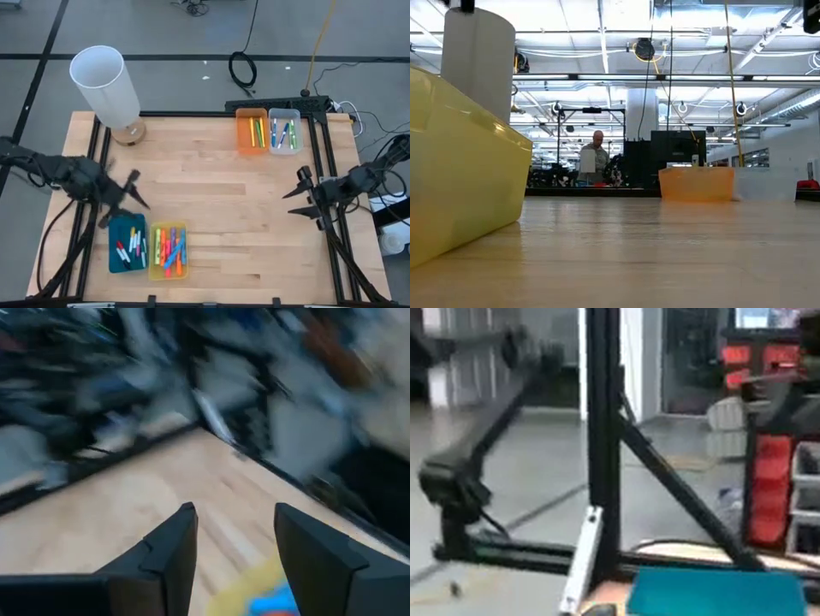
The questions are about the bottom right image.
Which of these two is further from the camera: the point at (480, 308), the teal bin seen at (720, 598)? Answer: The point at (480, 308).
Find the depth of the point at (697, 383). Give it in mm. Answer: Around 5273 mm.
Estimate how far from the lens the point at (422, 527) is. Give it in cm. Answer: Around 367.0 cm.
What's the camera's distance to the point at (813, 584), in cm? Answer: Around 73.5 cm.
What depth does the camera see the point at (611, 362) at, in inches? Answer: Around 29.7 in.
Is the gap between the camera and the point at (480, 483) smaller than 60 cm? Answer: No.
